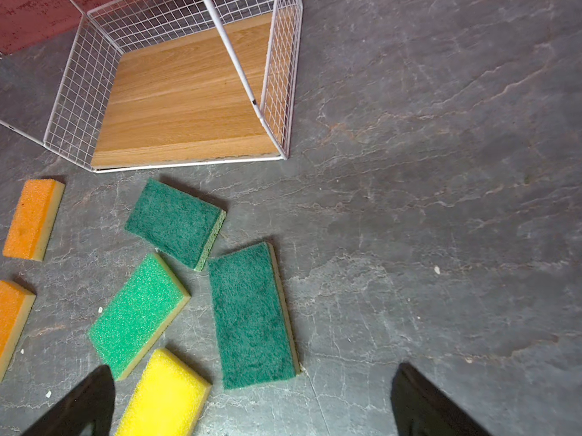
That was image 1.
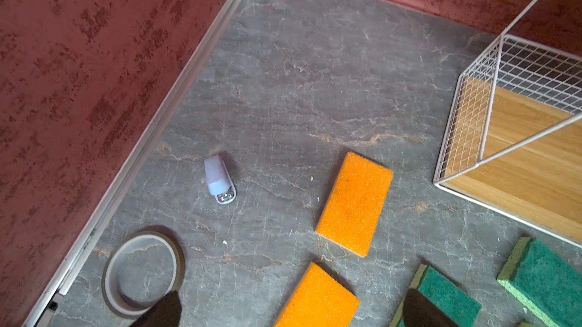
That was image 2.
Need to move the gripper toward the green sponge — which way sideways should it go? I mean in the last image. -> right
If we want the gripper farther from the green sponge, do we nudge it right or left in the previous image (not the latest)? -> right
